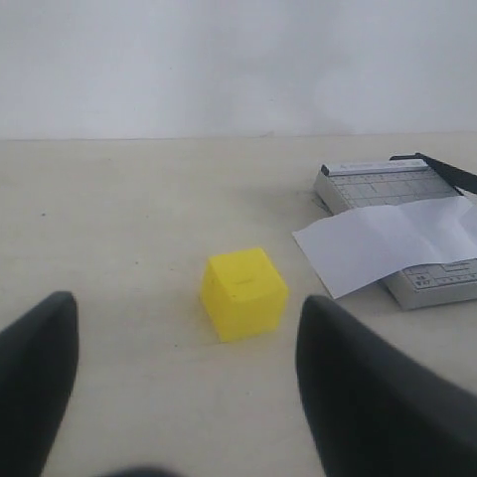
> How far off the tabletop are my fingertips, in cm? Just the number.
29.9
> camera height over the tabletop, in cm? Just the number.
40.0
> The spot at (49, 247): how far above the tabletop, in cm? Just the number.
0.0
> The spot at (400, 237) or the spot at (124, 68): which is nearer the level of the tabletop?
spot at (400, 237)
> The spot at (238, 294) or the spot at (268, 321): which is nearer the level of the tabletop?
spot at (268, 321)
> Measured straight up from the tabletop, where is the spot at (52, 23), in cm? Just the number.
16.8
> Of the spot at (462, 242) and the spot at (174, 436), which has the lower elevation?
spot at (174, 436)
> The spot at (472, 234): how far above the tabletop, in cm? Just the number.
3.9
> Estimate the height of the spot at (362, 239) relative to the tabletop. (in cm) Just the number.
3.6
